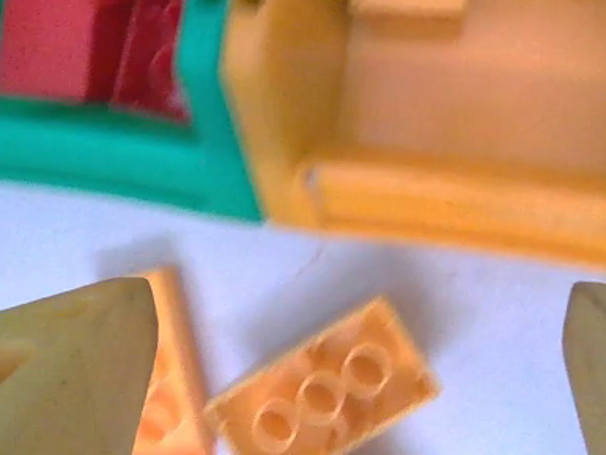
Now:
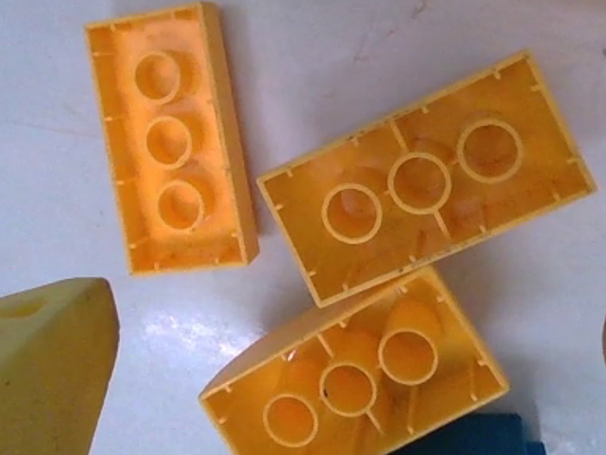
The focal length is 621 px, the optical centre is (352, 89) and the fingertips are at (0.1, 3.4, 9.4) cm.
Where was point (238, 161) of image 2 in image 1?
[195, 381]
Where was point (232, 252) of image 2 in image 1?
out of view
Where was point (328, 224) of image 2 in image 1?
[260, 434]
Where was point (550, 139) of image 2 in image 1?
[403, 359]
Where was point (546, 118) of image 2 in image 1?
[400, 343]
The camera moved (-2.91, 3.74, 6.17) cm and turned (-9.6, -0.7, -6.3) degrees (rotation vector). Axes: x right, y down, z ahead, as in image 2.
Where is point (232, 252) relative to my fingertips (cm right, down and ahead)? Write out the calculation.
Match in image 1: out of view, so can't triangulate
Depth: about 15.1 cm
Right of the camera = (x - centre x) * depth / focal length = (232 - 352) * 15.1 / 621 = -2.9 cm
Down from the camera = (y - centre y) * depth / focal length = (252 - 89) * 15.1 / 621 = 4.0 cm
Offset = (right, down, depth) - fingertips = (-2.9, 4.0, 15.1) - (0.1, 3.4, 9.4) = (-3.0, 0.6, 5.7) cm
Would the fingertips close on that exact spot? no
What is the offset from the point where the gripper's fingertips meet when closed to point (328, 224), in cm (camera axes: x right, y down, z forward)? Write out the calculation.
Match in image 1: (260, 434)
Lens distortion: small
Corrected for the turn = (260, 434) rotated by (9.6, 0.7, 6.3) degrees = (245, 298)
Disparity in x = 245 - 328 = -83 px
Pixels from centre = 245 - 352 = -107 px
Depth = (focal length * move right - pixels from centre * move ahead) / disparity = (621 * (-2.91) - (-107) * 6.17) / (-83) = (-1807.11 - (-660.19)) / (-83) = -1146.92 / (-83) = 13.8 cm
Right of the camera = (x - centre x) * depth / focal length = (328 - 352) * 13.8 / 621 = -0.5 cm
Down from the camera = (y - centre y) * depth / focal length = (224 - 89) * 13.8 / 621 = 3.0 cm
Offset = (right, down, depth) - fingertips = (-0.5, 3.0, 13.8) - (0.1, 3.4, 9.4) = (-0.6, -0.4, 4.4) cm
Would the fingertips close on that exact spot? no
